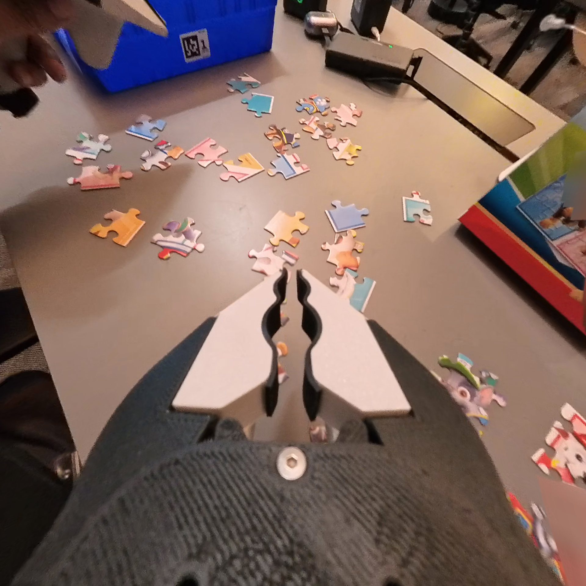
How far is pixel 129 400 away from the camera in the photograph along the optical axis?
0.215 ft

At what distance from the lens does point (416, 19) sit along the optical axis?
6.947 feet

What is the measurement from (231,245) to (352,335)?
0.651ft

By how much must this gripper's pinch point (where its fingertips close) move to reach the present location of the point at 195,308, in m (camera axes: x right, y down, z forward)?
(-0.089, 0.028, 0.071)

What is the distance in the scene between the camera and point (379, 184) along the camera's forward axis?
31.0 centimetres

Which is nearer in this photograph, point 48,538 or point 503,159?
point 48,538

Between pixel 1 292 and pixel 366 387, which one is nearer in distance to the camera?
pixel 366 387

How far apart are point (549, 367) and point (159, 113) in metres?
0.526

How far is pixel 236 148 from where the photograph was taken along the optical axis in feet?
1.022

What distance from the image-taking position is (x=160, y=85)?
13.62 inches

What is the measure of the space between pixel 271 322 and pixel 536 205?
28.4cm

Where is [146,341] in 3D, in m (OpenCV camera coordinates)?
(-0.124, 0.041, 0.209)

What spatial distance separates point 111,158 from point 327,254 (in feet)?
0.896

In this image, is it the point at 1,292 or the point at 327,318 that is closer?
the point at 327,318

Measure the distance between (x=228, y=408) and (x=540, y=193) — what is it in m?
0.316

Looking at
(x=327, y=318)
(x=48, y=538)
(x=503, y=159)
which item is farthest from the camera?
(x=503, y=159)

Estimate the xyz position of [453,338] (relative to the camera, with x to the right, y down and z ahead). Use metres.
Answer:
(0.153, 0.043, 0.235)

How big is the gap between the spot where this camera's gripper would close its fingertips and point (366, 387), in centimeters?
9.5

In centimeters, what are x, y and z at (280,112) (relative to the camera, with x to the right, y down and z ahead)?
(-1.8, -25.5, 34.8)

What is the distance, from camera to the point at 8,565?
15.1 centimetres

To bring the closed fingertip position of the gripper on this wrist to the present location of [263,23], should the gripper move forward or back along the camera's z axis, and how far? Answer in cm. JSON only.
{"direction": "forward", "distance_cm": 21.7}

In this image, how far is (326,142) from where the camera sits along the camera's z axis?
0.332 metres

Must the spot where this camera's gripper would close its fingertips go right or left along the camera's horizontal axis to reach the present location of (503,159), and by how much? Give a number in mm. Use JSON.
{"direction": "right", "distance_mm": 301}

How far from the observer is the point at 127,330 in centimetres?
21.0

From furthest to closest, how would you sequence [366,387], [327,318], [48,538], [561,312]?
[561,312], [327,318], [366,387], [48,538]

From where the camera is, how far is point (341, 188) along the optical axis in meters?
0.302

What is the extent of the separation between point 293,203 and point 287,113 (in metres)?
0.163
